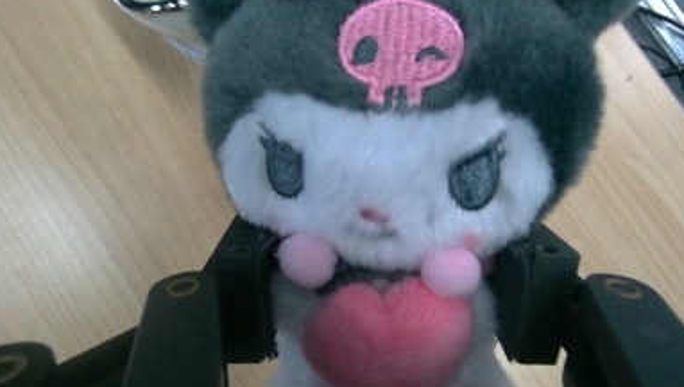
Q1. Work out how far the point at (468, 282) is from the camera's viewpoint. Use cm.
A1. 7.0

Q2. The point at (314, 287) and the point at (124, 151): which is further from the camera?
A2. point at (124, 151)

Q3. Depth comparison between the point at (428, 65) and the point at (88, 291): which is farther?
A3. point at (88, 291)

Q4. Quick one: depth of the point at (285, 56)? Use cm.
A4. 6.2

